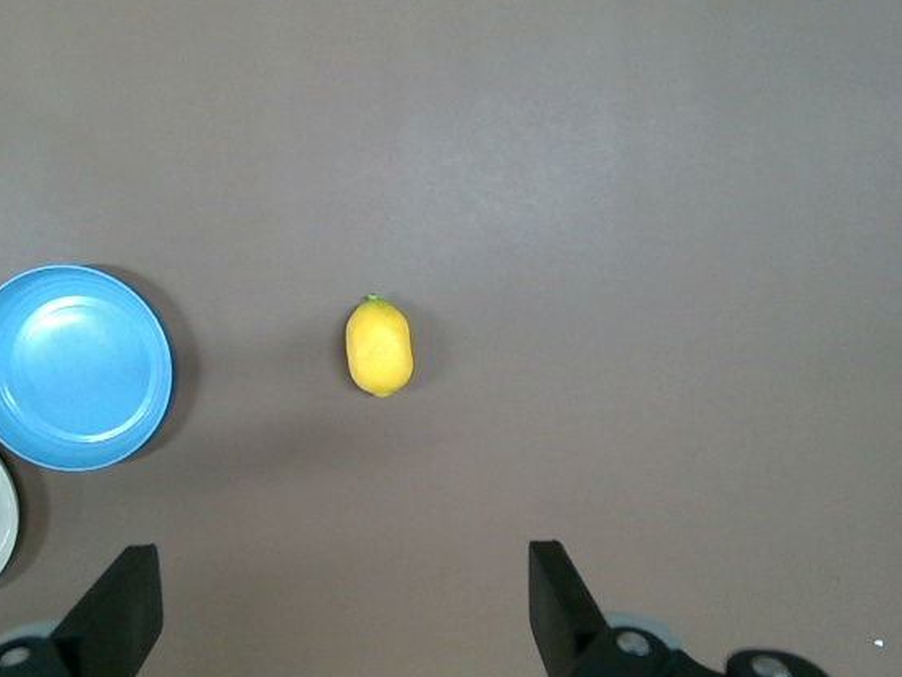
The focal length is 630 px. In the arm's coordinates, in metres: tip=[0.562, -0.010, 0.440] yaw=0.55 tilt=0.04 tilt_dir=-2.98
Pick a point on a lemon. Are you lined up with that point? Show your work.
Lemon: pixel (378, 340)
Going straight down, the gripper lands at: (388, 346)
Offset right in the image ≈ -0.010 m
Offset up in the image ≈ 0.005 m
Image right, in the arm's axes = (cos(yaw), sin(yaw)) = (cos(0.55), sin(0.55)) = (0.853, 0.523)
Image up, in the arm's axes = (-sin(yaw), cos(yaw)) = (-0.523, 0.853)
Move = offset right · image right + offset up · image up = -0.010 · (0.853, 0.523) + 0.005 · (-0.523, 0.853) = (-0.011, -0.001) m
Target = tip + move = (0.562, -0.010) + (-0.011, -0.001) = (0.551, -0.011) m
Distance to move = √((-0.011)² + (-0.001)²) = 0.011 m
Lined up (within 0.02 m)? 0.011 < 0.02, so yes
